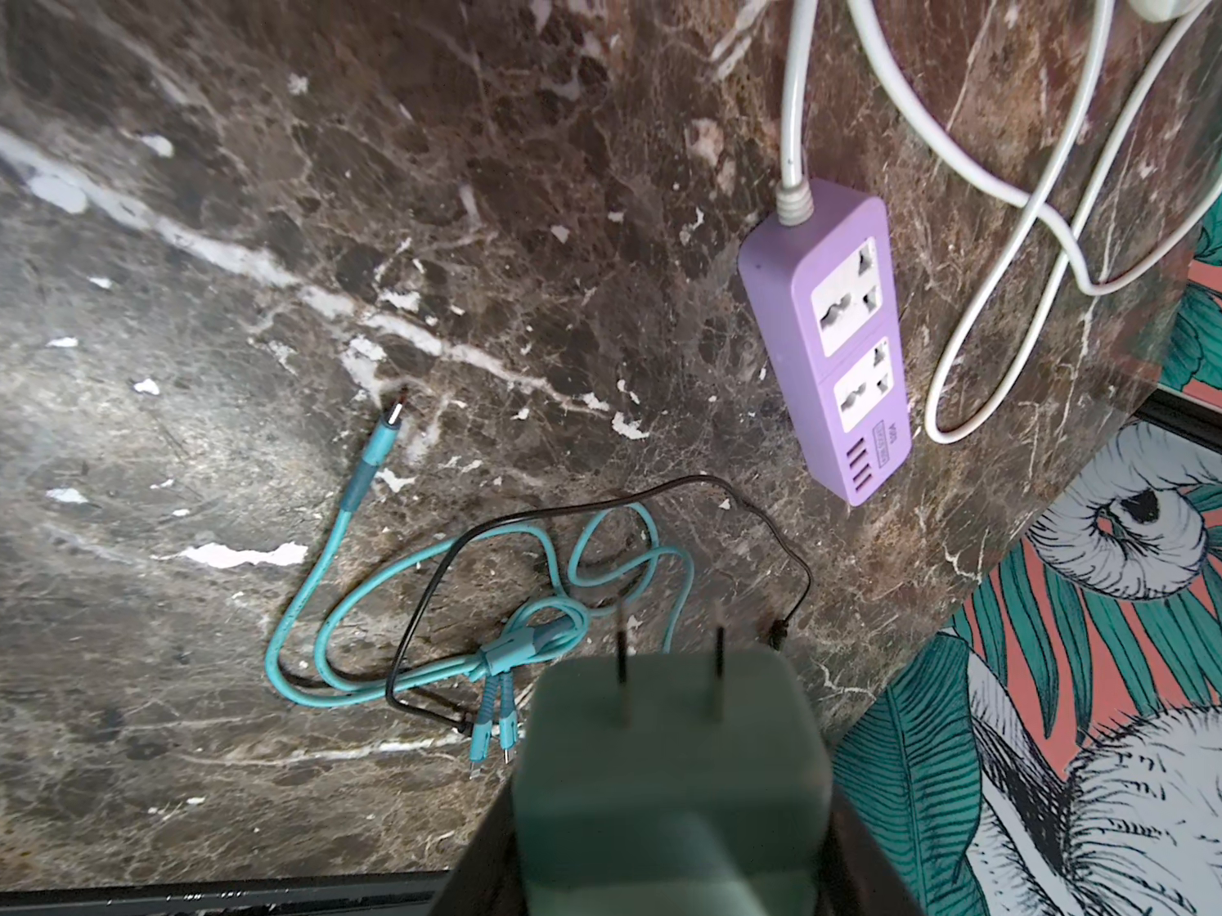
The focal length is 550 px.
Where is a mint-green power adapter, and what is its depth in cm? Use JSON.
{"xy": [672, 784], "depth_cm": 6.7}
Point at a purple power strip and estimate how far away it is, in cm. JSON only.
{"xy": [819, 267], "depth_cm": 20.2}
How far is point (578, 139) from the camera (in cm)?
16.5
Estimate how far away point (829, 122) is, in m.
0.211
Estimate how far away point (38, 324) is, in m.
0.122
